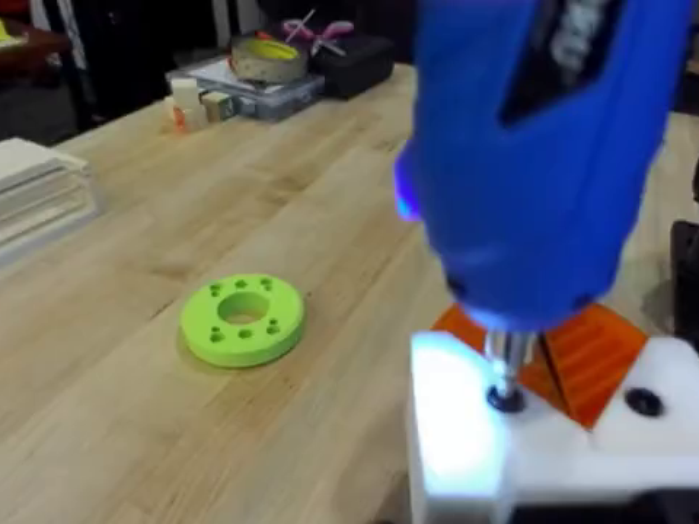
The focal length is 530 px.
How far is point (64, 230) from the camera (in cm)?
48.7
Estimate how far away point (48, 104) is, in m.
2.93
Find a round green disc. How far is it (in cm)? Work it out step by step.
Location: (243, 312)
Edges: (181, 326), (304, 315)
Size in the image = √((304 − 181)² + (326 − 315)²) = 123 px
True size ≈ 8.6 cm
Depth = focal length × true size ÷ size in the image = 530 × 8.6 ÷ 123 = 37.1 cm
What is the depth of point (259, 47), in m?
0.79
